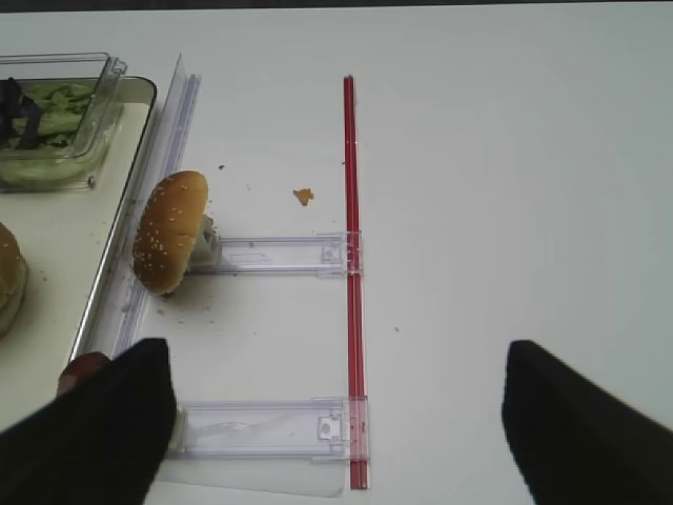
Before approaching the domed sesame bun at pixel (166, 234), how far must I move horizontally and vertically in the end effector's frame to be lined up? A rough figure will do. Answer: Left by 0.11 m; down by 0.04 m.
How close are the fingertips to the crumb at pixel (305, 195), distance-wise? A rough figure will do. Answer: 0.33 m.
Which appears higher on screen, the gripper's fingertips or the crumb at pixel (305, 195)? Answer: The crumb at pixel (305, 195).
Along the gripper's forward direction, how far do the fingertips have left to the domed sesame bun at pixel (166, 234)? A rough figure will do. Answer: 0.20 m.
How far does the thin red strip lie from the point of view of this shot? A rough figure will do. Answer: 0.36 m.
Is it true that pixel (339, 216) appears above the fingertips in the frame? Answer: Yes.
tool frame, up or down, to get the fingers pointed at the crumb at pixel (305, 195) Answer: Down.
